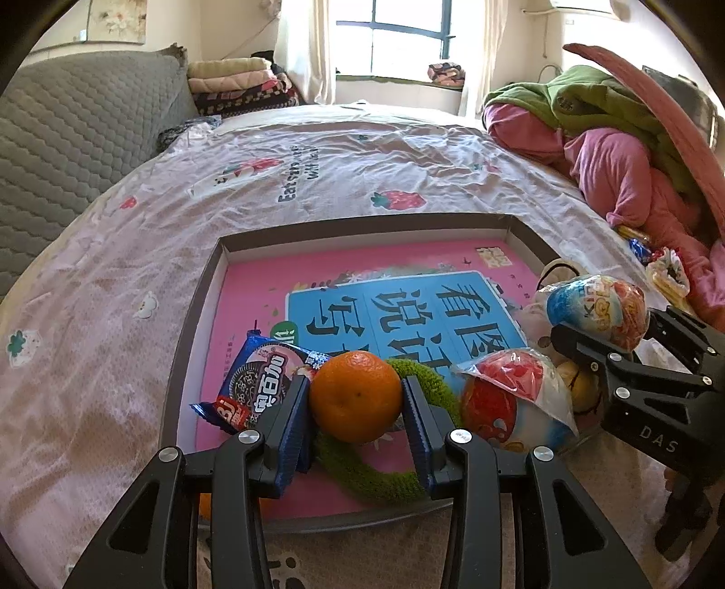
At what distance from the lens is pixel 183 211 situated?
1.010ft

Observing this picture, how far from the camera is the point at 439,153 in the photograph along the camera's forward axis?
493mm

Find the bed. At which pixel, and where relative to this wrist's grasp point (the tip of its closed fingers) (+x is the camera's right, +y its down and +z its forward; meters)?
(344, 163), offset (-0.024, -0.281, 0.293)

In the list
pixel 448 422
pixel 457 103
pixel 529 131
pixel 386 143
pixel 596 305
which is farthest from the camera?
pixel 457 103

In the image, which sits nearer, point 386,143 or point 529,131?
point 386,143

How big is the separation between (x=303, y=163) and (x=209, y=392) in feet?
1.323

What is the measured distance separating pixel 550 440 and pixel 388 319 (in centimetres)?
13.1

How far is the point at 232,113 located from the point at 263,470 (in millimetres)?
1858

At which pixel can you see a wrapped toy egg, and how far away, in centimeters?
(512,403), 9.9 centimeters

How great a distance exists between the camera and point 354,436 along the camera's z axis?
0.345 ft

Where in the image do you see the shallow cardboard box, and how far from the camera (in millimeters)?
(199, 312), 174 millimeters

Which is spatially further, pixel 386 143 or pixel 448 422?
pixel 386 143

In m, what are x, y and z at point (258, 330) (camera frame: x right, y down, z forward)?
(-0.070, 0.014, 0.189)

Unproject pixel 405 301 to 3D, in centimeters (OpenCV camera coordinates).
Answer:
(3.5, -0.7, 20.7)

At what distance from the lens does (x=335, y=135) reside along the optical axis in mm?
534

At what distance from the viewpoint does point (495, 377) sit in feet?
0.349

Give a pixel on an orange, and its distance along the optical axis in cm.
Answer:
(356, 397), 10.3 cm

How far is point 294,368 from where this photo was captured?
0.142 m

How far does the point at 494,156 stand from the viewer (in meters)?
0.519

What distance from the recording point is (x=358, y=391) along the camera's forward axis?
0.340 feet

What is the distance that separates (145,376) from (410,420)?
0.180 metres
